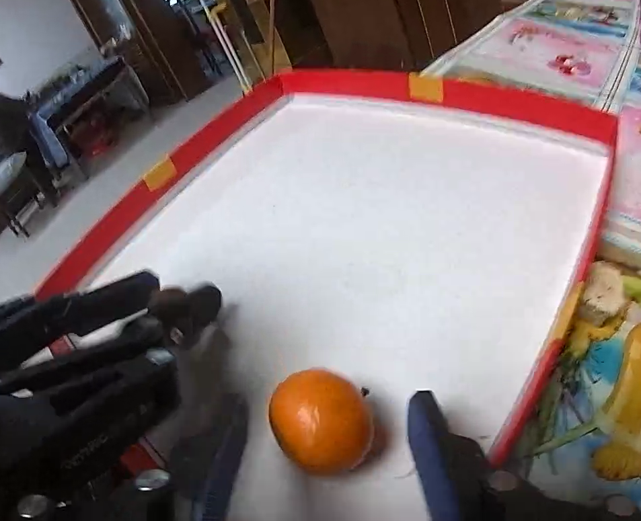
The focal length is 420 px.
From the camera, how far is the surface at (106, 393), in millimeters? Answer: 91
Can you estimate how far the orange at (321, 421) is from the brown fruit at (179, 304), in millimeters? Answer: 82
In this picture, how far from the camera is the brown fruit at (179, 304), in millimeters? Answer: 162
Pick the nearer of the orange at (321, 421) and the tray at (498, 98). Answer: orange
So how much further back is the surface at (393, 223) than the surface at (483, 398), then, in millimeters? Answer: 68
